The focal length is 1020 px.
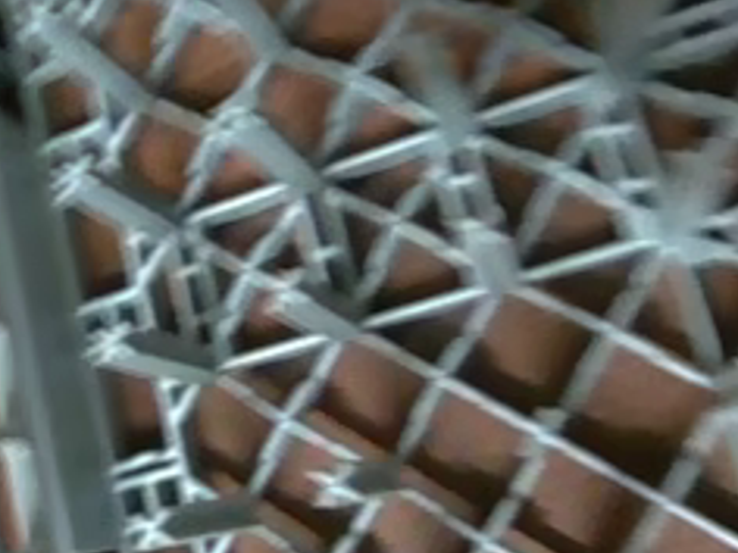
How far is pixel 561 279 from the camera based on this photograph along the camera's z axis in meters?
0.34

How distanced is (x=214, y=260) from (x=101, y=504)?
3.75 inches

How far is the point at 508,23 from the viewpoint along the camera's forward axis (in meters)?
0.35

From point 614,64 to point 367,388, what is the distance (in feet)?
0.43

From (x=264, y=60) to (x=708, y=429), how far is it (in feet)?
0.63

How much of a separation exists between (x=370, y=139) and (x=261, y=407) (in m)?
0.10

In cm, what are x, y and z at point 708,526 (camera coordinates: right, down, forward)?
(9.7, 7.3, 31.1)

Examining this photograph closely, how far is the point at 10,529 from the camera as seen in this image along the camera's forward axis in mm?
289

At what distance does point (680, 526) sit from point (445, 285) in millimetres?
104

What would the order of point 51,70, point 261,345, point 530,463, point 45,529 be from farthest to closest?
point 51,70
point 261,345
point 530,463
point 45,529

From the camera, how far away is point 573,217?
1.130 feet

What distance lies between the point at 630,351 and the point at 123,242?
183 mm

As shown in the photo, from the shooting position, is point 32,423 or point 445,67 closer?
point 32,423

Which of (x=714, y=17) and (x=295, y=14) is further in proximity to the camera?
(x=295, y=14)

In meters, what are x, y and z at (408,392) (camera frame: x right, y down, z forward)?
(0.012, 0.039, 0.350)

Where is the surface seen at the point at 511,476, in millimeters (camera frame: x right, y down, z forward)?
(45, 66, 340)

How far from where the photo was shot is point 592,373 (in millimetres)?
329

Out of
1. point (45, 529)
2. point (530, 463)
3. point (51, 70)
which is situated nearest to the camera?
point (45, 529)

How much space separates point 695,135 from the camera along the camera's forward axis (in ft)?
1.12

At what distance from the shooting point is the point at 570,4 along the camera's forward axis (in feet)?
1.17

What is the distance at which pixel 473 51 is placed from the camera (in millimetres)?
361

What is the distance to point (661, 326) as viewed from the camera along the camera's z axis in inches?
13.16

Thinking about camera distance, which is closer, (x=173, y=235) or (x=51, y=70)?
(x=173, y=235)
